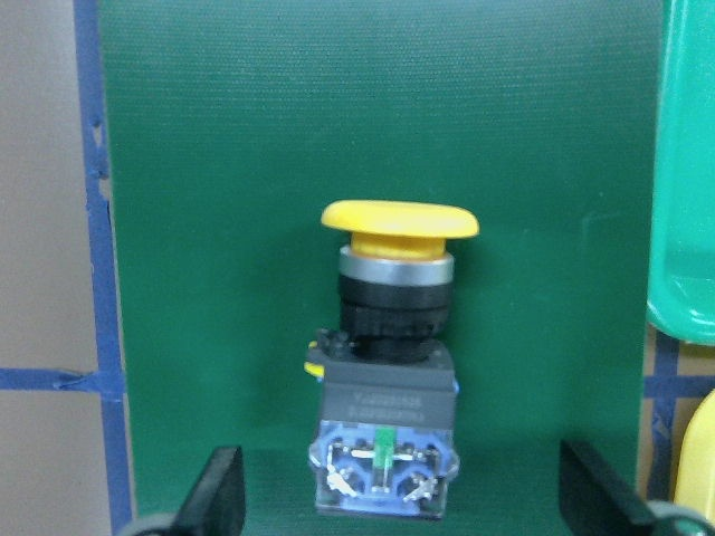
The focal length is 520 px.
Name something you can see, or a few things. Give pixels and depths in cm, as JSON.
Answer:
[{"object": "yellow button", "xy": [391, 335], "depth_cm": 12.1}]

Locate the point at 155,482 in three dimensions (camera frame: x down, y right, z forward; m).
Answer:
(0.064, -0.061, 0.154)

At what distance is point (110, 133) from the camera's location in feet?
0.461

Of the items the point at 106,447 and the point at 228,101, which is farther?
the point at 106,447

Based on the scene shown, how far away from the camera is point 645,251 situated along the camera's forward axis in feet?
0.464

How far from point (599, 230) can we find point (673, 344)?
105 millimetres

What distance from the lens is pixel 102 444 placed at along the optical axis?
0.752 feet

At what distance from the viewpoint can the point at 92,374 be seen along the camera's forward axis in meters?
0.225

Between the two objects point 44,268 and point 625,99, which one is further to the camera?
point 44,268

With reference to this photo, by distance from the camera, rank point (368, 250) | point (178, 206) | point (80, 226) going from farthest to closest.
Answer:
point (80, 226) → point (178, 206) → point (368, 250)

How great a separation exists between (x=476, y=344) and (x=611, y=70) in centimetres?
8.1

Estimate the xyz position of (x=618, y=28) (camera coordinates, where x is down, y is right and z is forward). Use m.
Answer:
(-0.062, 0.067, 0.135)

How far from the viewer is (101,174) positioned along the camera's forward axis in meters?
0.214

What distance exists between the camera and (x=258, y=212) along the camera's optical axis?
14.3 cm

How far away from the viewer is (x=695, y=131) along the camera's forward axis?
0.202 meters

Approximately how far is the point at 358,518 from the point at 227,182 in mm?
105

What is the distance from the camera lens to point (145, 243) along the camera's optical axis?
0.474ft

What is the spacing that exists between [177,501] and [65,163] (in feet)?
0.472
